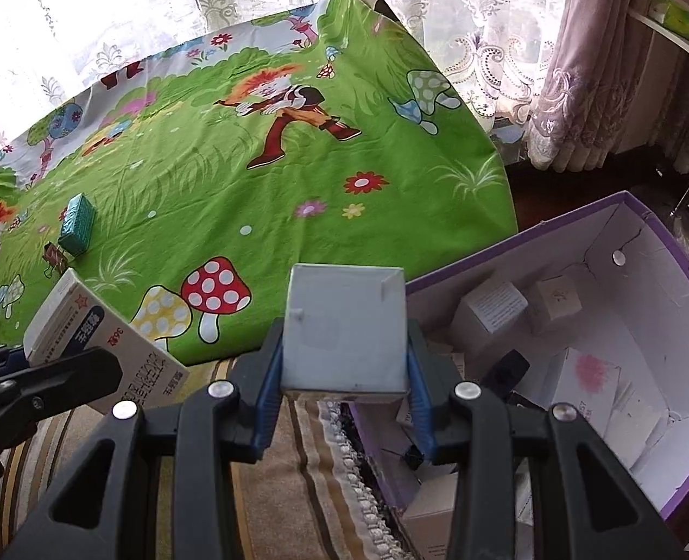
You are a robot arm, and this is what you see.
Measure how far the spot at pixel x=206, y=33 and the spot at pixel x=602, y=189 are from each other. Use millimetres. ~1342 millimetres.
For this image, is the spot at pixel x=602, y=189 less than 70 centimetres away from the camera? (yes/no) No.
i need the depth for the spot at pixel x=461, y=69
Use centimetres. ~76.9 centimetres.
